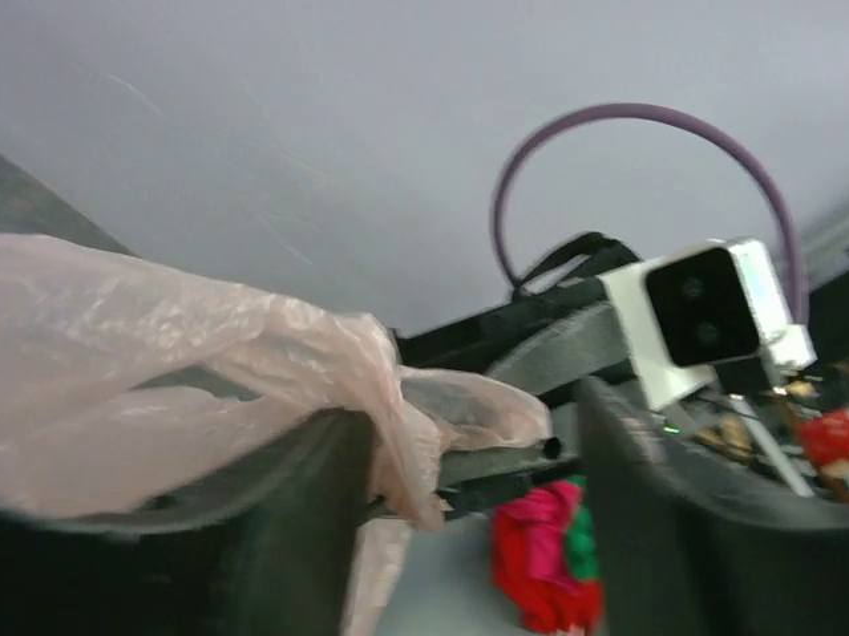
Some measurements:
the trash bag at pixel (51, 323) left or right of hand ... Left.
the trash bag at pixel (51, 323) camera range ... 12.8cm.
